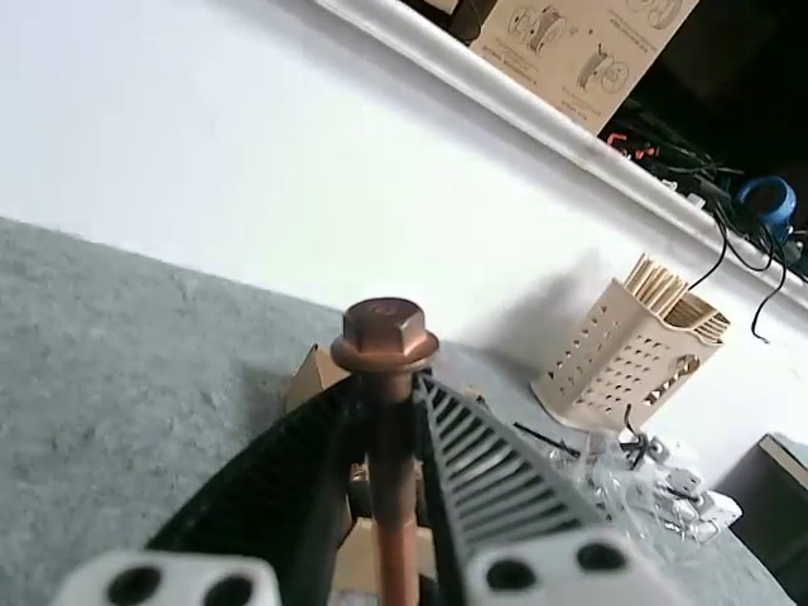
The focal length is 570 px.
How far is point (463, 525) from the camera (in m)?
0.082
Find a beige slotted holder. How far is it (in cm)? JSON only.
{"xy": [624, 356], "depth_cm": 62.0}
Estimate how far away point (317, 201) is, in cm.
49.6
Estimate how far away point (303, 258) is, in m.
0.521
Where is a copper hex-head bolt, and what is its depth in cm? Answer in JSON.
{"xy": [374, 350], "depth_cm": 11.1}
